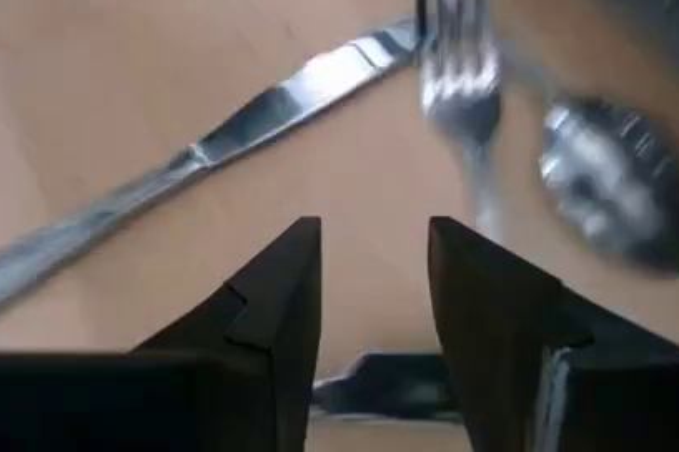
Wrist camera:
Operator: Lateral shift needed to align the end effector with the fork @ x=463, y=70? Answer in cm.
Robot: 4 to the right
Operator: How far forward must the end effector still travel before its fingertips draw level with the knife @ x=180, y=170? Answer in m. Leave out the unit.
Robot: 0.09
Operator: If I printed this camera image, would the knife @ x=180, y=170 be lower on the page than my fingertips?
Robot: no
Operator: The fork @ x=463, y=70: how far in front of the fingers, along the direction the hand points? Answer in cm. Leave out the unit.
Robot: 10
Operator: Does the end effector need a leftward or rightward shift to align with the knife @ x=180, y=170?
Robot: left
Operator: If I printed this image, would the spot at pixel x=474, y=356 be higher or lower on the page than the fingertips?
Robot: lower
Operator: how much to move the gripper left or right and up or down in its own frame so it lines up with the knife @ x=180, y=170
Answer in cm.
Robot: 7 to the left, 2 down
